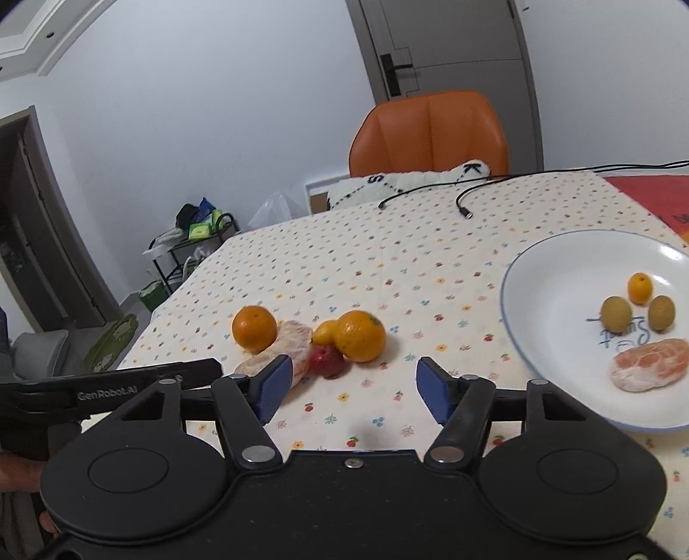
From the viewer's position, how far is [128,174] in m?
1.759

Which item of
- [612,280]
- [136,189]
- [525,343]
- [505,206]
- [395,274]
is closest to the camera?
[525,343]

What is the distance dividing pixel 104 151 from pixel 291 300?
2.404 m

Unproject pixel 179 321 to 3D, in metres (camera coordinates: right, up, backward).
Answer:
(-0.225, -0.047, -0.367)

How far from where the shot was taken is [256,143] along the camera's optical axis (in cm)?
164.2

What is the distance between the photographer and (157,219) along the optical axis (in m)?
1.941

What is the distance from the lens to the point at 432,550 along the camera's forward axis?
1.32 inches

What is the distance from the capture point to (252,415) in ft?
0.234

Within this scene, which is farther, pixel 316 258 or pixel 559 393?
pixel 316 258

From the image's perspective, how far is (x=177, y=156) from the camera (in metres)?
1.692

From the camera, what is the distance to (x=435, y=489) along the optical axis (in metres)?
0.047

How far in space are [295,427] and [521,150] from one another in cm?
183.0

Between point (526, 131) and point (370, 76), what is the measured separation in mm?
890

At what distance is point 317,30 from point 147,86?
3.709ft

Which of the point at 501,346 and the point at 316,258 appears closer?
the point at 501,346

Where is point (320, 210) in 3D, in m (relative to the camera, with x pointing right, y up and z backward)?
(-0.187, 0.406, -1.723)

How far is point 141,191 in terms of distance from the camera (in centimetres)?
182.9
